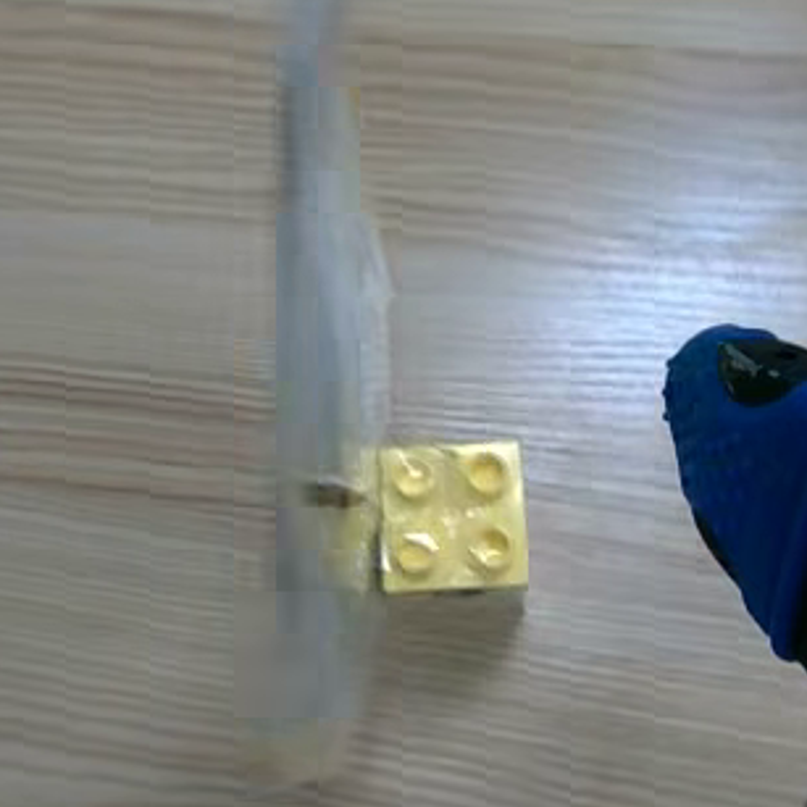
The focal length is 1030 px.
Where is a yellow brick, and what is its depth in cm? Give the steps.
Position in the image: (450, 498)
Edges: (382, 521), (524, 515)
Apparent size = sqrt((524 - 382)**2 + (521 - 515)**2) = 142 px
True size ~ 3.4 cm
Distance = focal length * true size / apparent size = 1030 * 3.4 / 142 = 24.7 cm
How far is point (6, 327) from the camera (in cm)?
32.0
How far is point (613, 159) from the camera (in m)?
0.327
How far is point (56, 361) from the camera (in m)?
0.315
